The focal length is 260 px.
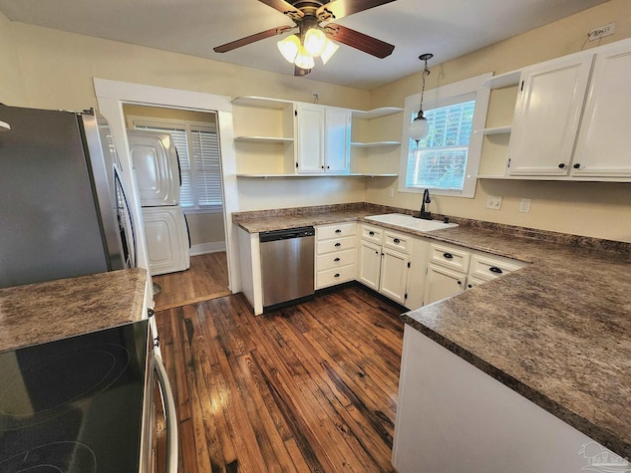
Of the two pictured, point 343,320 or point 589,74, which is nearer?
point 589,74

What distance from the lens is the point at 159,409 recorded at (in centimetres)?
156

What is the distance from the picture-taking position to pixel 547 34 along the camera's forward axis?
1935 millimetres

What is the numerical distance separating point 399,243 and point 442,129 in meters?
1.33

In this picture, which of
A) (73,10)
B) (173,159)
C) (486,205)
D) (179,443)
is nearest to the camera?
(179,443)

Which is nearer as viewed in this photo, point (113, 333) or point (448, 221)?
point (113, 333)

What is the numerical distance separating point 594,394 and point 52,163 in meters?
2.19

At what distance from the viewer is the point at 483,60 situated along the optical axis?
7.61ft

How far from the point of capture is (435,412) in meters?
1.01

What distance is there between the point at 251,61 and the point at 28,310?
2599 millimetres

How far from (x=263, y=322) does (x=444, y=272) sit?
1.73 metres

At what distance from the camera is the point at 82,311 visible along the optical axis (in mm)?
1020

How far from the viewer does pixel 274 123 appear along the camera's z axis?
2.99m

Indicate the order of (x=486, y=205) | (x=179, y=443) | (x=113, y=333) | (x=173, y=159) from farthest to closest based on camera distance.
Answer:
(x=173, y=159)
(x=486, y=205)
(x=179, y=443)
(x=113, y=333)

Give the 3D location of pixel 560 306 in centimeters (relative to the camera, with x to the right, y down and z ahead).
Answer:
(101, 29, 107)

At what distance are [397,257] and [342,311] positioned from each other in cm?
81

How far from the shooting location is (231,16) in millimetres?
1817

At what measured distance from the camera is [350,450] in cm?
140

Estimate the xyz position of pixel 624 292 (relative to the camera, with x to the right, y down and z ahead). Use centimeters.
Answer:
(144, 26, 121)

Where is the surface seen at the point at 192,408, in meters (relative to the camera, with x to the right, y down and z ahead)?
(-0.77, 1.08, 1.63)

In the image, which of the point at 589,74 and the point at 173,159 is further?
the point at 173,159

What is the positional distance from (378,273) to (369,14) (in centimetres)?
226

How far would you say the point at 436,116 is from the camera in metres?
2.83
